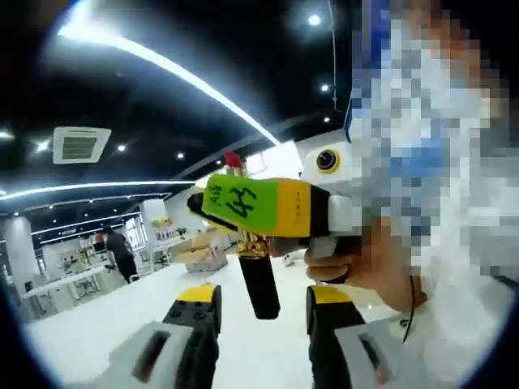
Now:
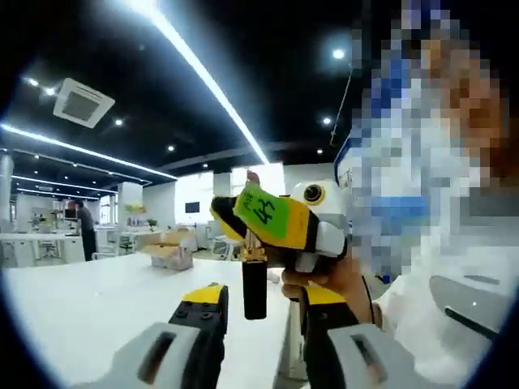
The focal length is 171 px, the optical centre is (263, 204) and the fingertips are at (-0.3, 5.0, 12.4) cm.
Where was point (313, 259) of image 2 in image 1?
[331, 242]
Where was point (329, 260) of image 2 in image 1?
[351, 239]
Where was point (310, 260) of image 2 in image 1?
[328, 243]
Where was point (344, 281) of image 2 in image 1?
[376, 254]
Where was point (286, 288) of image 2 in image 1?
[312, 271]
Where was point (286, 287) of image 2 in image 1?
[312, 270]
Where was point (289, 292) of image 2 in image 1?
[317, 275]
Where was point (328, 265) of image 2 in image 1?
[350, 245]
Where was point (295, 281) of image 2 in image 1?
[324, 262]
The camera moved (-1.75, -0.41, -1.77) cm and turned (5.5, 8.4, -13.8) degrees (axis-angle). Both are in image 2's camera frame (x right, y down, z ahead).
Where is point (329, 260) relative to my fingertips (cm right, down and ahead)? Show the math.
Match in image 1: (351, 239)
Lens distortion: too large to triangulate
Estimated depth ≈ 18.5 cm
Right of the camera ≈ 7.9 cm
Down from the camera ≈ 6.7 cm
From the fingertips = (right, down, depth) - fingertips = (7.9, 6.7, 18.5) - (-0.3, 5.0, 12.4) = (8.2, 1.7, 6.1) cm
Between the fingers? no
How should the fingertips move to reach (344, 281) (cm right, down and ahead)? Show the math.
Match in image 1: (376, 254)
Lens distortion: too large to triangulate
Estimated depth ≈ 17.4 cm
Right of the camera ≈ 9.8 cm
Down from the camera ≈ 9.3 cm
From the fingertips = (right, down, depth) - fingertips = (9.8, 9.3, 17.4) - (-0.3, 5.0, 12.4) = (10.1, 4.3, 5.0) cm
Between the fingers? no
